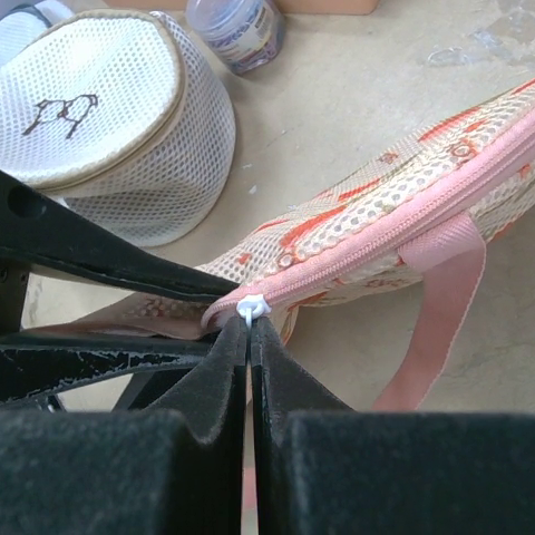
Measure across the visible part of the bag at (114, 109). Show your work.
Physical size ≈ 17.6 cm
Opposite edges: (18, 55), (228, 173)
Size in the image = √((228 − 18)² + (173 − 55)²) = 241 px
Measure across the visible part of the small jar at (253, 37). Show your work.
Physical size ≈ 6.3 cm
Opposite edges: (201, 37), (282, 37)
Size in the image = 282 − 201 = 81 px
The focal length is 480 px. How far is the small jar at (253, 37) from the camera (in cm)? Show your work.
Depth = focal length × physical size ÷ size in the image = 480 × 6.3 ÷ 81 = 37.3 cm
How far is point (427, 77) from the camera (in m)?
0.303
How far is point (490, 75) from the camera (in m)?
0.282
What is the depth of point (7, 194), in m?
0.113
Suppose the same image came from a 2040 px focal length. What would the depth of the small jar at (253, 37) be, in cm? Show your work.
Depth = focal length × physical size ÷ size in the image = 2040 × 6.3 ÷ 81 = 158.7 cm
